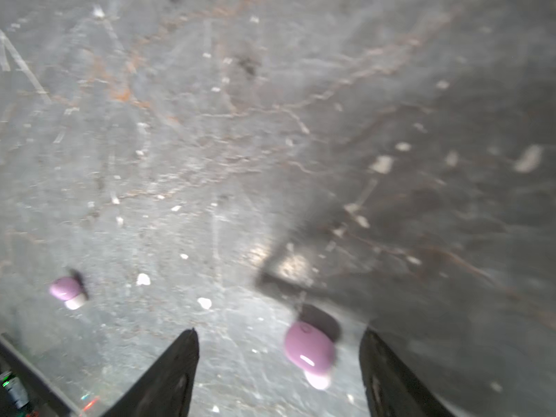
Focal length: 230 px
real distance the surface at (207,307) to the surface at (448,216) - 123 millimetres
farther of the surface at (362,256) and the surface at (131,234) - The surface at (131,234)
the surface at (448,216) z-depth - 74 millimetres
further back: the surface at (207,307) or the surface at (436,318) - The surface at (207,307)
